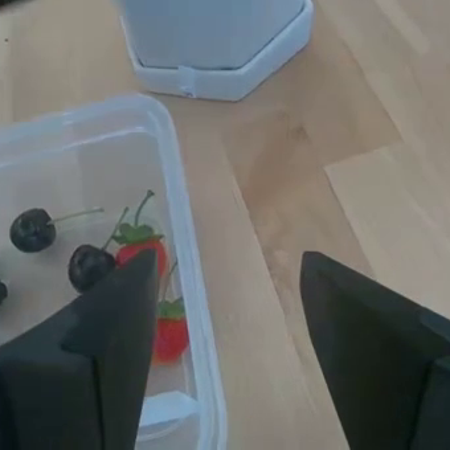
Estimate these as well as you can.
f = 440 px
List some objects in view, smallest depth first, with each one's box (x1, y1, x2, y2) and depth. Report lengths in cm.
- red strawberry: [152, 298, 189, 365], 19.7 cm
- blueberry: [68, 245, 116, 292], 21.6 cm
- blueberry: [9, 208, 57, 253], 23.8 cm

